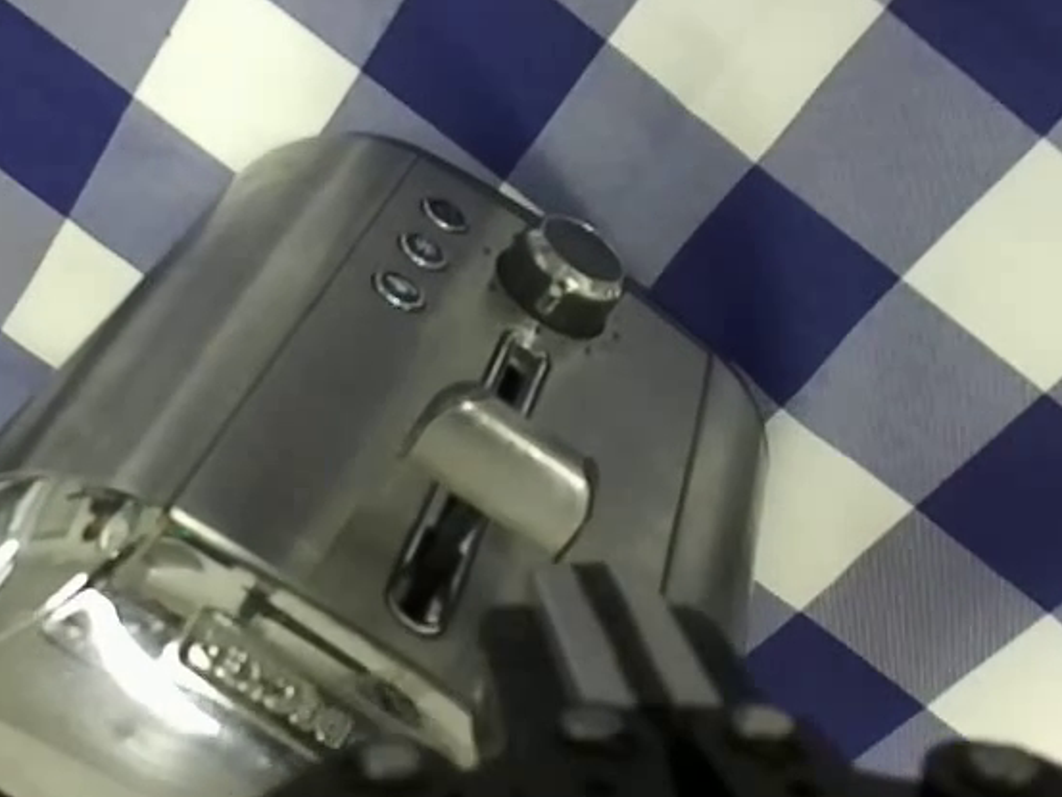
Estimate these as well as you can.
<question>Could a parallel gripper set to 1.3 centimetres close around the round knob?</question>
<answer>nope</answer>
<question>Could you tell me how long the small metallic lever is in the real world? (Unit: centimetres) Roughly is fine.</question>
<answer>3 centimetres</answer>
